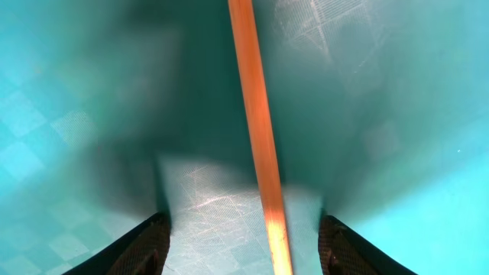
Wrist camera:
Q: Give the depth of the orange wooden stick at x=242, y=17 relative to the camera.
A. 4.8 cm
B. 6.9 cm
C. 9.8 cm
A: B.
